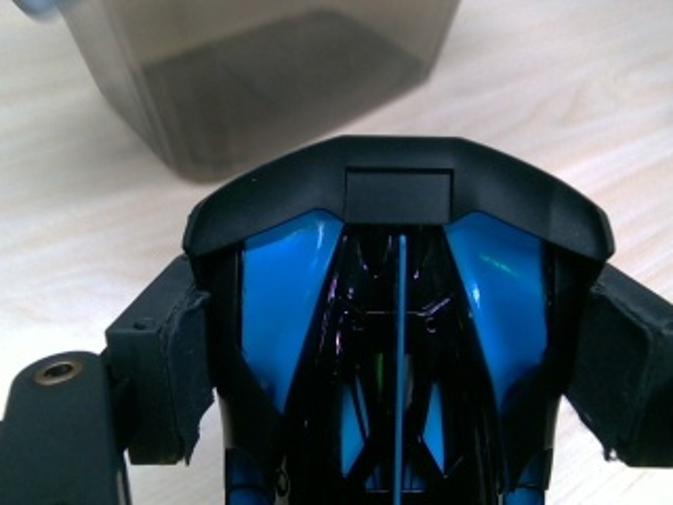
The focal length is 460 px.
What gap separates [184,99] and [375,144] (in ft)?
0.515

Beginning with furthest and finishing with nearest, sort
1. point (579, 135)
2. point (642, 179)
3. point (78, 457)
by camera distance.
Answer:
1. point (579, 135)
2. point (642, 179)
3. point (78, 457)

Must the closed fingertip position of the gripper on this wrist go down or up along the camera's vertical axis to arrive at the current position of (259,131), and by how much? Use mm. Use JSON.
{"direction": "up", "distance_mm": 70}

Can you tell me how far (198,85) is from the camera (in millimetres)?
197

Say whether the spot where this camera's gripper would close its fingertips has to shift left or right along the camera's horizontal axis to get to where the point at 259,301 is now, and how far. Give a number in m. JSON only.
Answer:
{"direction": "left", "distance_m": 0.024}

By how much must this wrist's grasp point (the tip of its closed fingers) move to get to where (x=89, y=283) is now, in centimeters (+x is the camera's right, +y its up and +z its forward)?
(-12.2, -0.6, 9.1)

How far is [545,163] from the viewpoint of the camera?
0.899 ft

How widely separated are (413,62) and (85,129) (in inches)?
7.85

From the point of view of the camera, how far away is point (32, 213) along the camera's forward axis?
22.4 centimetres

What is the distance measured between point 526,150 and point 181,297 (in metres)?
0.261

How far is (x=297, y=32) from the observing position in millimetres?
211

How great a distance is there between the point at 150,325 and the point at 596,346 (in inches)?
2.73

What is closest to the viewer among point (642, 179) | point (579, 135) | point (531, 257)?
point (531, 257)

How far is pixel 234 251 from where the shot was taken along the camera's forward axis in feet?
0.239

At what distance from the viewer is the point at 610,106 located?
0.316 metres

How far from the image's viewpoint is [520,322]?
0.072m

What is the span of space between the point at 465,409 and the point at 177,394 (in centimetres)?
4.6

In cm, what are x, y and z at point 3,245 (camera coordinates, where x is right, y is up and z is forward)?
(-15.4, 0.3, 21.3)

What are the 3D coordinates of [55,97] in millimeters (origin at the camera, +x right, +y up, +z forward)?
(-169, 93, 276)

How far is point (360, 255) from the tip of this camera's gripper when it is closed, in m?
0.041

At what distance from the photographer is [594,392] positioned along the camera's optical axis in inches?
2.91

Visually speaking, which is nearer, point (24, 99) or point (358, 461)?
point (358, 461)

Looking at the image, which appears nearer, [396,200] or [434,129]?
[396,200]

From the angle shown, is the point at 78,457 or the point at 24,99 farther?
the point at 24,99

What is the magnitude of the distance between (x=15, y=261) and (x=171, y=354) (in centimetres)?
18.8

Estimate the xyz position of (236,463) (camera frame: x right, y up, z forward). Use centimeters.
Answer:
(-1.7, -3.7, 7.9)

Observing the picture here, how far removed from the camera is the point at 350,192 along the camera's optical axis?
0.233ft
